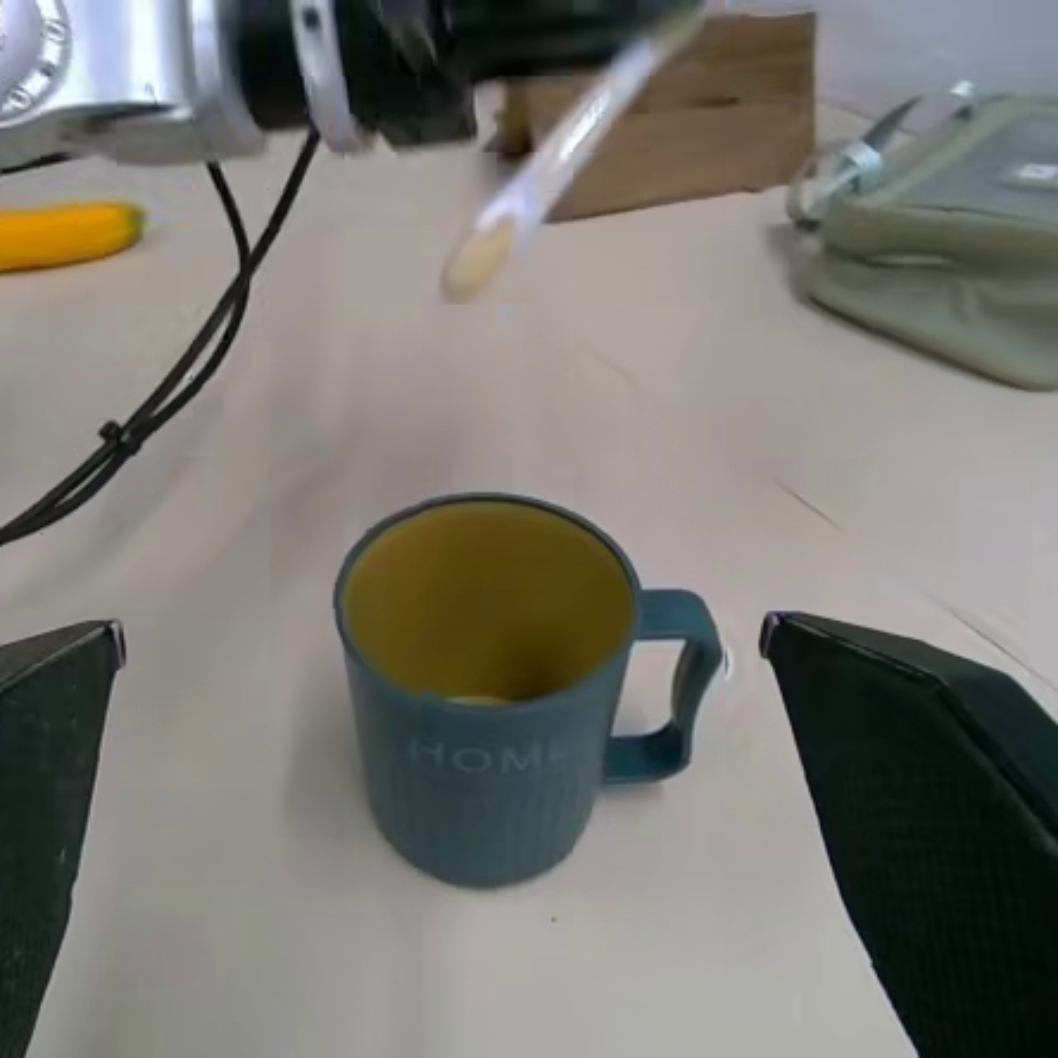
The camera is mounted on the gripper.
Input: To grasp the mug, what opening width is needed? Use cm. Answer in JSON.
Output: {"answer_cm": 9.8}
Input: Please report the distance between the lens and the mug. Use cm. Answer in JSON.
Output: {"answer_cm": 23.4}
